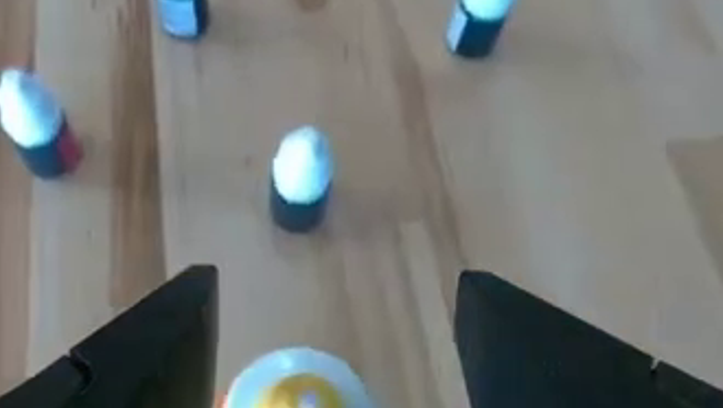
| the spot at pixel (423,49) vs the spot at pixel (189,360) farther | spot at pixel (423,49) |
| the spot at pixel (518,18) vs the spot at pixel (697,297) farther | spot at pixel (518,18) |
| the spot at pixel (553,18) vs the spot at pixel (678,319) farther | spot at pixel (553,18) |
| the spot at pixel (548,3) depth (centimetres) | 30 |
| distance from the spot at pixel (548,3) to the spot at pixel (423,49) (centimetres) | 6 |
